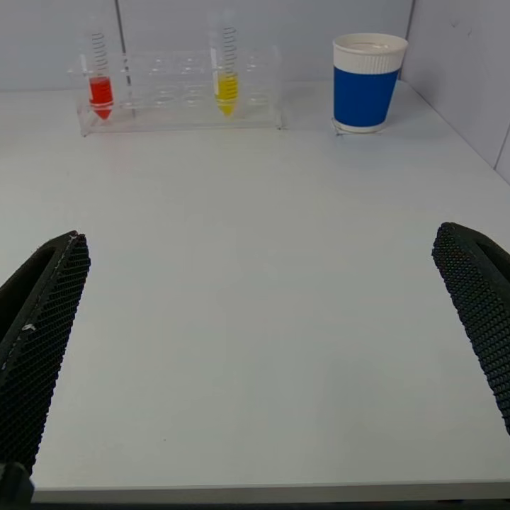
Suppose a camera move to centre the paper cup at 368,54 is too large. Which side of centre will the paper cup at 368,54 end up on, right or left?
left
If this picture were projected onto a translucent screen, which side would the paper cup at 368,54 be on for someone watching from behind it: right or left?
left
